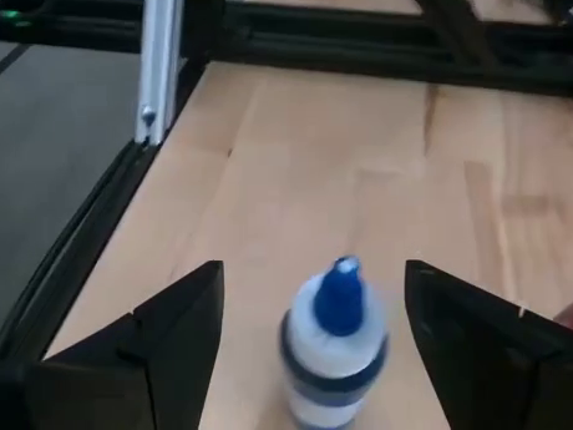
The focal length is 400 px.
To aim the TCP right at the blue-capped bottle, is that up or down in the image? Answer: down
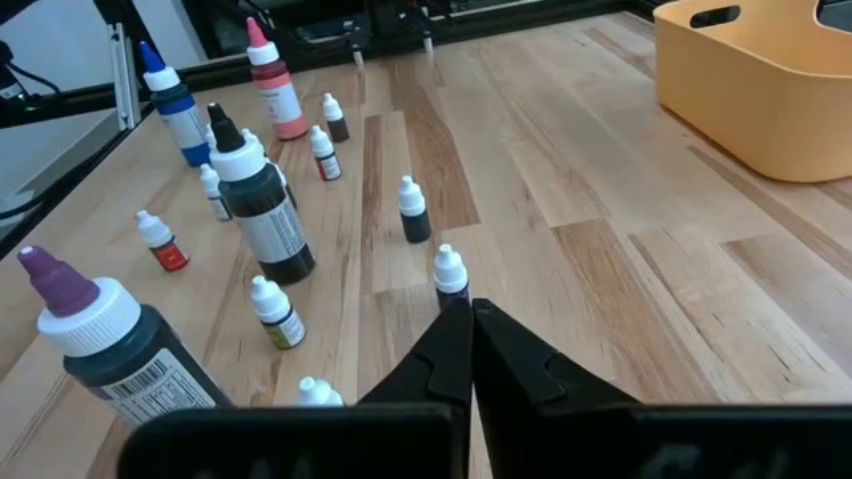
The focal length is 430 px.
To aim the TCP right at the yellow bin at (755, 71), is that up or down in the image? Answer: up
